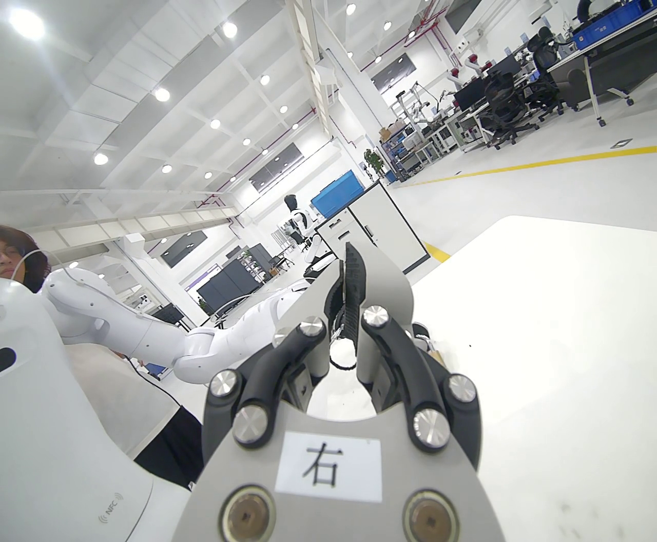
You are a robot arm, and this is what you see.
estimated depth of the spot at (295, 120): 6.19 meters
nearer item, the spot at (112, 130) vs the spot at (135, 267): the spot at (112, 130)
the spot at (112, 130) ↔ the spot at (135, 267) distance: 2.65 meters
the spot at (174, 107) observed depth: 3.53 meters
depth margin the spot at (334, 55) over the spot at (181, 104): 0.87 meters
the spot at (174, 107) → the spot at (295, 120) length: 3.27 meters
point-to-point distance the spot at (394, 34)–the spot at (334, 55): 2.30 meters
